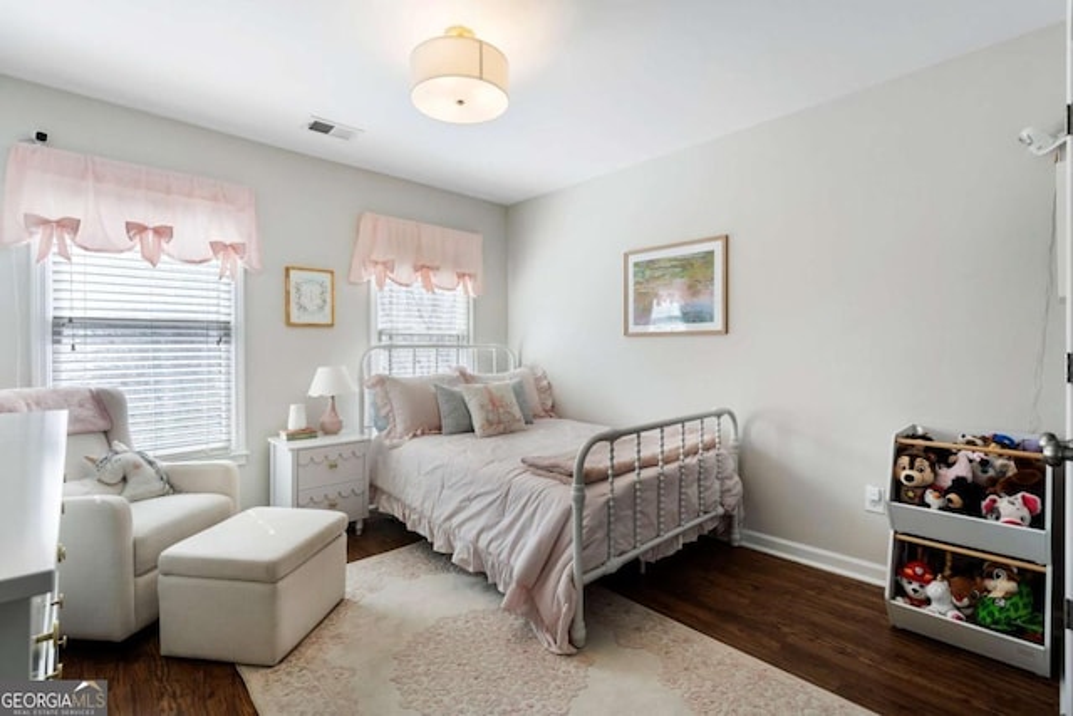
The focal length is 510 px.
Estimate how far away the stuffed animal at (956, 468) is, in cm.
214.6
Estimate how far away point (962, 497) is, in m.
2.090
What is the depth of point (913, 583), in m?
2.152
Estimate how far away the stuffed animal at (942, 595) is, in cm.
206.2
